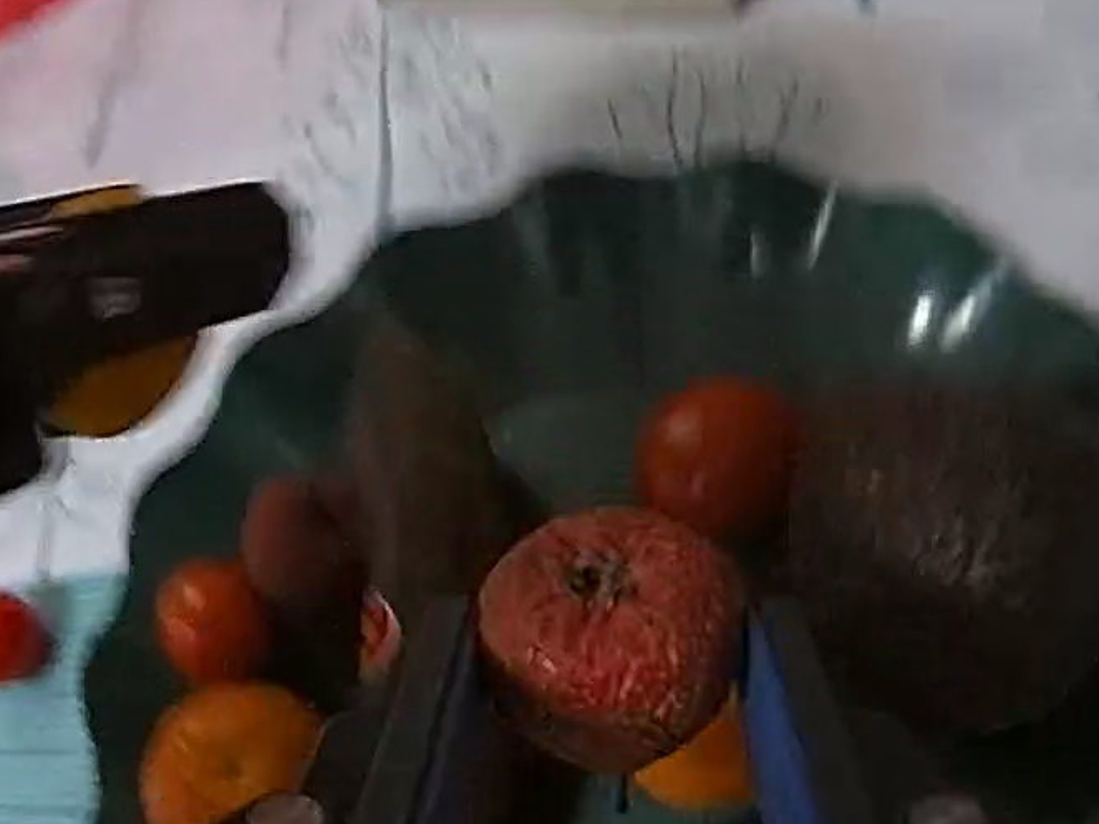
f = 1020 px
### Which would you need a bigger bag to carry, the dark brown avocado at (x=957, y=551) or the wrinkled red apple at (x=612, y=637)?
the dark brown avocado

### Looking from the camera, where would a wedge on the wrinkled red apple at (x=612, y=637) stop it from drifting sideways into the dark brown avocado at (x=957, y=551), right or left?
right

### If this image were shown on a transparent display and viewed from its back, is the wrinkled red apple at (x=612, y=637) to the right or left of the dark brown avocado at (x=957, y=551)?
right

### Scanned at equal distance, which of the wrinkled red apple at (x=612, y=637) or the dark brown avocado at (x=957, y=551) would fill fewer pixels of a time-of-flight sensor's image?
the wrinkled red apple

